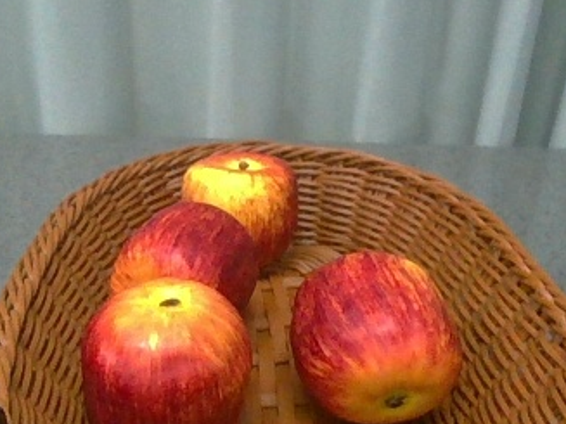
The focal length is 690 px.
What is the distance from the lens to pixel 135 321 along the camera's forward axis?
25.3cm

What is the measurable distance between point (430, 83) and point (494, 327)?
1.360 feet

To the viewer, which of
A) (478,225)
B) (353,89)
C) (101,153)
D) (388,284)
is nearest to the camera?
(388,284)

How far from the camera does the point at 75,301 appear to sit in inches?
12.95

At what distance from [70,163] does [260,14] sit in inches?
8.63

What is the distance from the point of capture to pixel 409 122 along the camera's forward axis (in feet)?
2.303

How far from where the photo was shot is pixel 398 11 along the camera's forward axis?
647mm

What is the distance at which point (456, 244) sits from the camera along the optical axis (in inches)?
14.96

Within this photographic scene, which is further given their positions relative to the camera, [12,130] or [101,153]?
[12,130]

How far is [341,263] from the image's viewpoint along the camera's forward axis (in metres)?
0.296

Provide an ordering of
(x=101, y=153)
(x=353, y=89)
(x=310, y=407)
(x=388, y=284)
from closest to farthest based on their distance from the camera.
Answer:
(x=388, y=284) → (x=310, y=407) → (x=101, y=153) → (x=353, y=89)

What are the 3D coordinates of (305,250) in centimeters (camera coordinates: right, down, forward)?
(1.4, 2.5, 44.4)

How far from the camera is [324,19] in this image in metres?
0.666

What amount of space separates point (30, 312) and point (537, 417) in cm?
20.5

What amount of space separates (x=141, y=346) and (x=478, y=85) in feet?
1.751

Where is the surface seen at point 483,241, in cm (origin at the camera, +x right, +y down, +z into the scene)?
(10.2, 1.6, 36.1)

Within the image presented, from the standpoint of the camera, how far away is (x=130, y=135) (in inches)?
27.59

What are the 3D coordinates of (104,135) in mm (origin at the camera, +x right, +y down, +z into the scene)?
(-177, -75, 683)

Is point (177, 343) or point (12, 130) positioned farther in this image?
point (12, 130)

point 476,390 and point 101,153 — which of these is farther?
point 101,153

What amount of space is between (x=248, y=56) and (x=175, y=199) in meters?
0.266

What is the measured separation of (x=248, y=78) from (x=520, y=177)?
26.2cm

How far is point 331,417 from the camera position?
302mm
